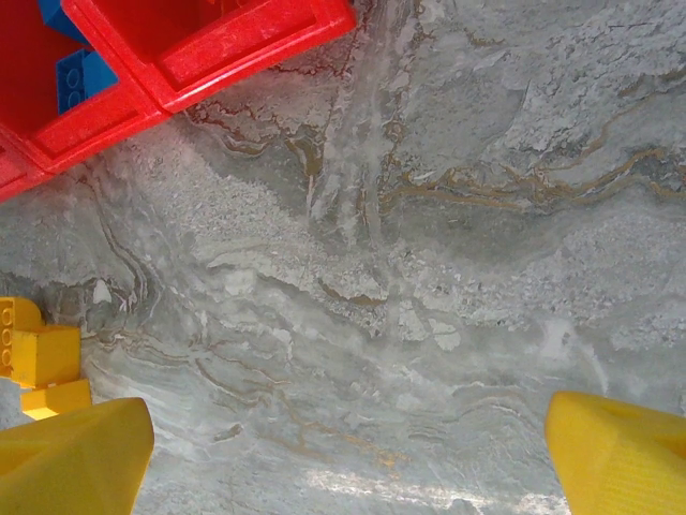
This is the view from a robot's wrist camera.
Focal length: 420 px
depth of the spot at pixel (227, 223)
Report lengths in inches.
10.1in

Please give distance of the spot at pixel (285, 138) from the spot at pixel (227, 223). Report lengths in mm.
63mm

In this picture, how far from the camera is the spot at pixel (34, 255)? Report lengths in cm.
35.3cm

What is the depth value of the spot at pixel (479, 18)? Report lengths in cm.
19.1cm

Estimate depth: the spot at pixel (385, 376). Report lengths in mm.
208mm

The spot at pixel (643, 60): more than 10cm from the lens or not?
yes

